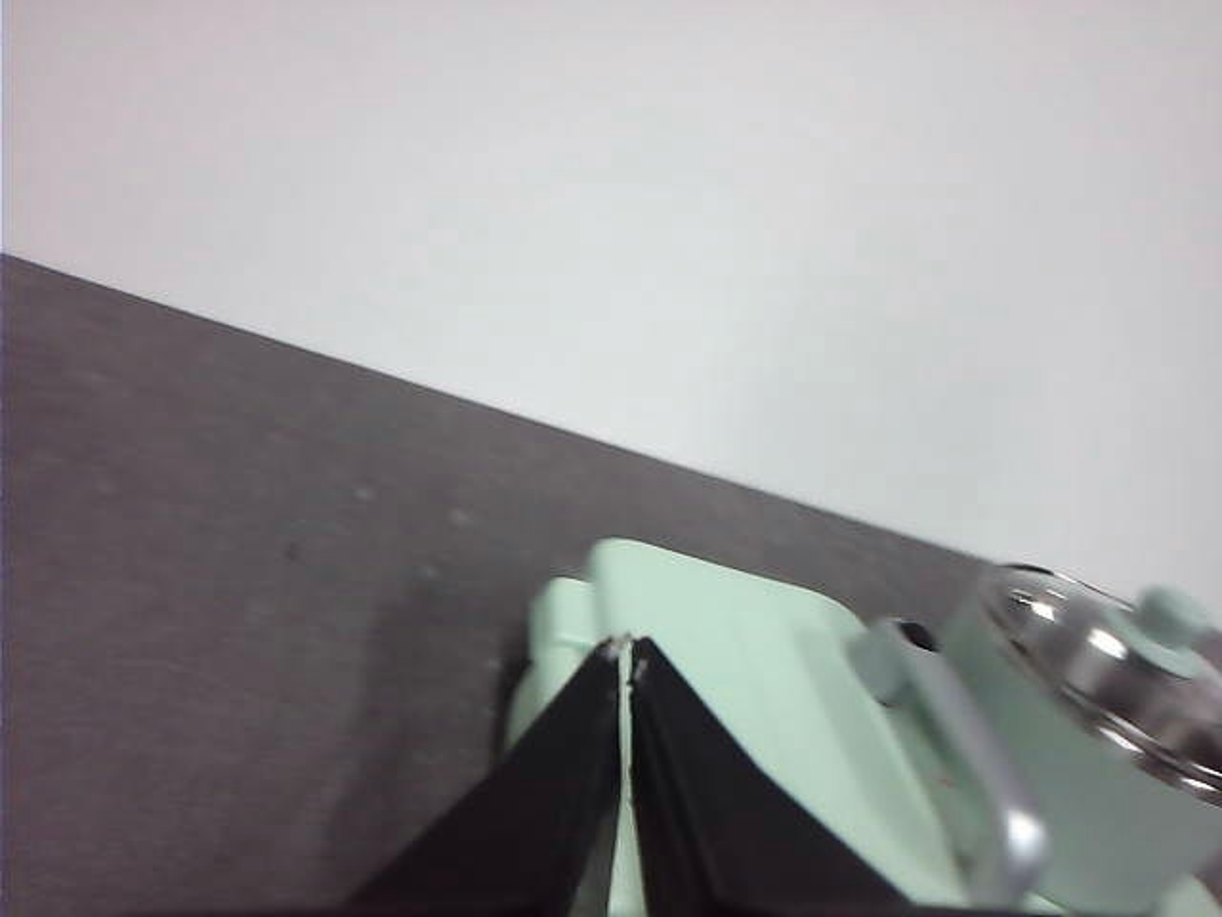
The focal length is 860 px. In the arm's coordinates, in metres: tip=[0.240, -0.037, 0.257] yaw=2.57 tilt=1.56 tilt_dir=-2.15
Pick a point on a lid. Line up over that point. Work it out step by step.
Lid: at (1121, 667)
Going straight down, the gripper lands: below the picture
Offset right in the picture ≈ 0.285 m
Offset up in the picture ≈ 0.251 m
Picture right, in the arm's axes = (cos(yaw), sin(yaw)) = (cos(2.57), sin(2.57)) = (-0.841, 0.541)
Picture up, in the arm's axes = (-sin(yaw), cos(yaw)) = (-0.541, -0.841)
Move = offset right · picture right + offset up · picture up = 0.285 · (-0.841, 0.541) + 0.251 · (-0.541, -0.841) = (-0.375, -0.057) m
Target = tip + move = (0.240, -0.037) + (-0.375, -0.057) = (-0.135, -0.094) m
Length of the move = √((-0.375)² + (-0.057)²) = 0.379 m
Lined up before moving (within 0.02 m)? 0.379 ≥ 0.02, so no
